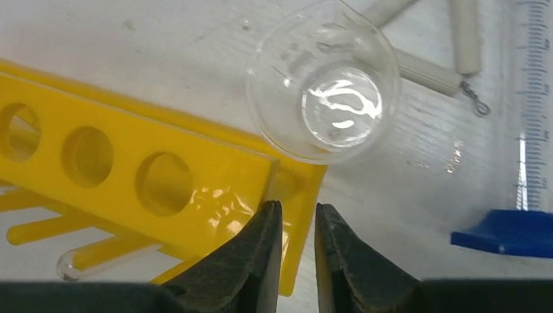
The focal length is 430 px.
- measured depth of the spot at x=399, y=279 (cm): 8.0
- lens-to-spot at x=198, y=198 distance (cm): 14.5
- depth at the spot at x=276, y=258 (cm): 13.0
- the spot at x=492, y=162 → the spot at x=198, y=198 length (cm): 14.3
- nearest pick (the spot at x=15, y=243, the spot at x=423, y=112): spot at x=423, y=112
